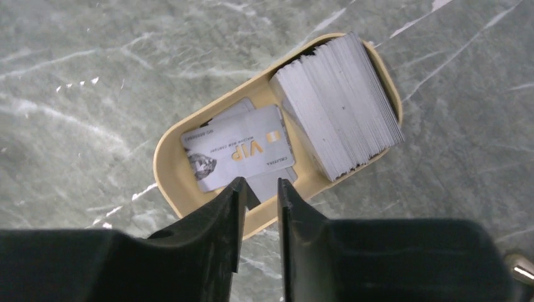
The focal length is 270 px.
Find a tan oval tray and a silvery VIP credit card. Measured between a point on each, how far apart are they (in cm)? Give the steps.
Tan oval tray: at (186, 198), depth ≈ 23.1 cm
Silvery VIP credit card: at (238, 147), depth ≈ 24.0 cm
Offset in the image plane ≈ 6.1 cm
Depth offset = 24.0 - 23.1 = 0.9 cm
Total distance = √(offset in the image plane² + depth offset²) = √(6.1² + 0.9²) = 6.2 cm
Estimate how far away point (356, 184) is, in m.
0.26
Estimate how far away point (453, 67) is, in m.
0.25
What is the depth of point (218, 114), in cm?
23.2
